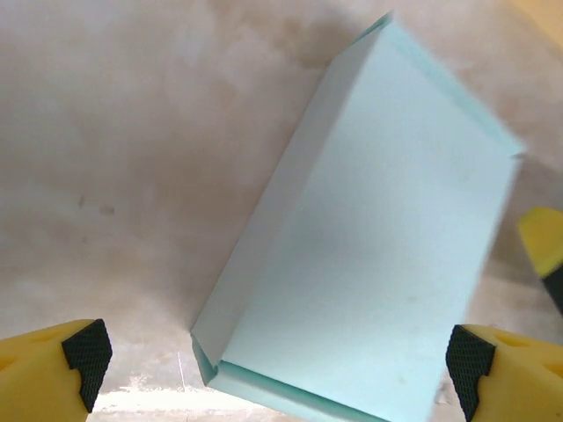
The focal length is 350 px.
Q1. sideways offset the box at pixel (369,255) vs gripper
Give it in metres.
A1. right by 0.036 m

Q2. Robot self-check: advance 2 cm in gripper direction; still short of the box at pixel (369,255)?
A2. yep

